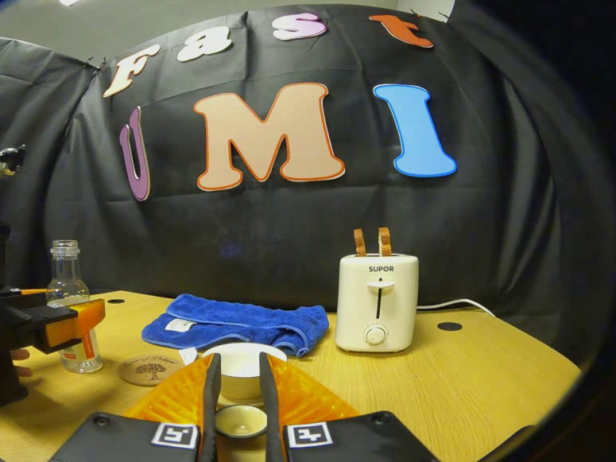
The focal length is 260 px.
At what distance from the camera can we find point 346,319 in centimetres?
37.2

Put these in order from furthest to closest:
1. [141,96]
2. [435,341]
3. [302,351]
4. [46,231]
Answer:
[141,96] → [46,231] → [435,341] → [302,351]

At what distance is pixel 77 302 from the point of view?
0.645ft

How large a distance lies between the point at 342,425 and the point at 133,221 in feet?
2.738

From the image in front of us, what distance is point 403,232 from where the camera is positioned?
56.8cm

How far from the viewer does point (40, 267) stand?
48.1 centimetres

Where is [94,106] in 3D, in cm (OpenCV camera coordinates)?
(-87.7, -67.1, 68.2)

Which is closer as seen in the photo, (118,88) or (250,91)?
(250,91)

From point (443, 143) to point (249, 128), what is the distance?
1.646ft

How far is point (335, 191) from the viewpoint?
0.590m

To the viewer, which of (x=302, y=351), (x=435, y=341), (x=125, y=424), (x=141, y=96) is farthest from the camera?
(x=141, y=96)

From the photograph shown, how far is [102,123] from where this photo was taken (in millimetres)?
688

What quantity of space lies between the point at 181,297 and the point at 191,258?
161mm

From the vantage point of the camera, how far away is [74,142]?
2.102ft

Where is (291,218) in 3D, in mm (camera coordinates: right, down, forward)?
(-39, -35, 604)

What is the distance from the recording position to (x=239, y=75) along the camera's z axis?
2.015ft

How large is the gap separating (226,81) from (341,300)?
0.738 meters

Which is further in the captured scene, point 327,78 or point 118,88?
point 118,88

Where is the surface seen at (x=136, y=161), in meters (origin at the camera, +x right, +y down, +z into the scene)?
(-0.517, -0.265, 0.625)

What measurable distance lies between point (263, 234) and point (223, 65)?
0.641 m

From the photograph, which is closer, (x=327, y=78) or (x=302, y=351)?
(x=302, y=351)

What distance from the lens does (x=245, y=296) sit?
63.3 cm

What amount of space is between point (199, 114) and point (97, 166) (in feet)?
1.651
